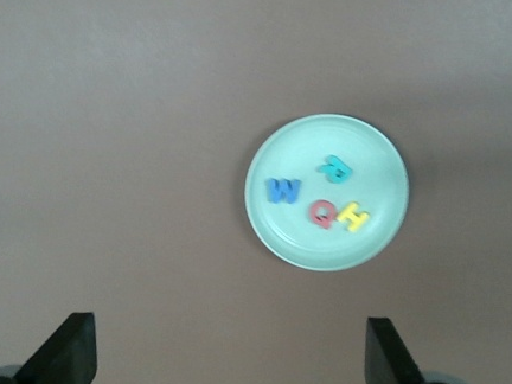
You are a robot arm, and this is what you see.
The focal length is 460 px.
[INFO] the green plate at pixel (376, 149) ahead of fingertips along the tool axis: 0.414 m.
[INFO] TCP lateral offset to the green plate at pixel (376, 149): 0.153 m to the right.
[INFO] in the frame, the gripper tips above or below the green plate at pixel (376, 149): Below.
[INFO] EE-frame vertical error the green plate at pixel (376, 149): 0.047 m up.
